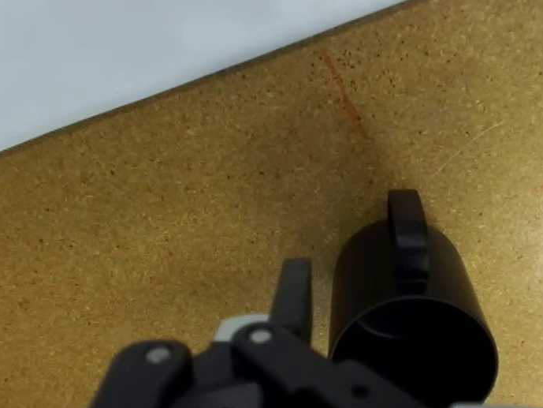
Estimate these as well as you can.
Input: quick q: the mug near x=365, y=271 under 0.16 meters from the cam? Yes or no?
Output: No.
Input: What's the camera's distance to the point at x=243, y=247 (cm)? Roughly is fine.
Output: 37 centimeters.
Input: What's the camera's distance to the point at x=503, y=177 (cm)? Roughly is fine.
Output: 33 centimeters.
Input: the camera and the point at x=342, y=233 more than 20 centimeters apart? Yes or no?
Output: Yes.
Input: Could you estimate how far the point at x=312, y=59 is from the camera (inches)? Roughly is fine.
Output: 12 inches.
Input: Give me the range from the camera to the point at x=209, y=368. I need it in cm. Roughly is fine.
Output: 12 centimeters.
